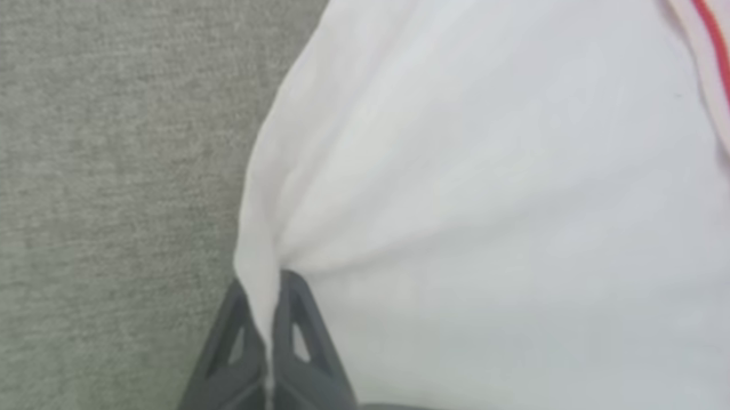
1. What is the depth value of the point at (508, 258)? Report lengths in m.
0.121 metres
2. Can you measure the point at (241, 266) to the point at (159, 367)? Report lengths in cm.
2.6 centimetres
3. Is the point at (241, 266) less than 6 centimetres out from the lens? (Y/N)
N
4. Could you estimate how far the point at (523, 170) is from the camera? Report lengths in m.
0.126 metres
